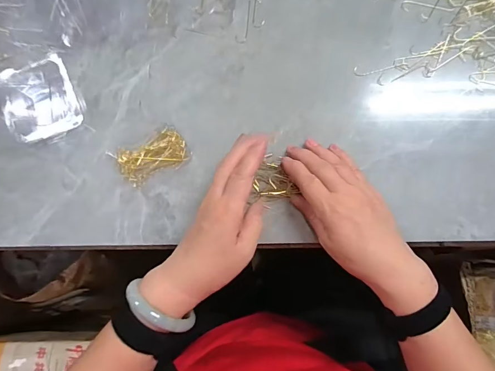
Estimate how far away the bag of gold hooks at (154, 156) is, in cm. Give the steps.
Edge pixels: (119, 172), (184, 139)
Real size ≈ 7.8 cm
Size in the image = √((184 − 119)² + (172 − 139)²) = 73 px
Focal length ≈ 340 px
Distance = focal length × real size / size in the image = 340 × 7.8 / 73 = 36.3 cm
